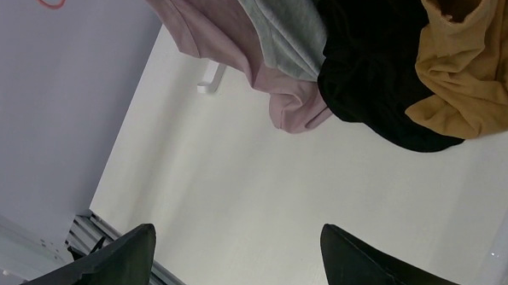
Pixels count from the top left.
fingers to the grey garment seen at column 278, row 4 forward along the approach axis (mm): 302
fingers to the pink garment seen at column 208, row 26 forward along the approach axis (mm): 354
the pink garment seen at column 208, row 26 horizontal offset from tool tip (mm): left 39
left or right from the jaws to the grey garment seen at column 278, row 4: right
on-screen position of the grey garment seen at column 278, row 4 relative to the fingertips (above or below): above
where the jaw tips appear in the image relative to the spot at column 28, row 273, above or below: above
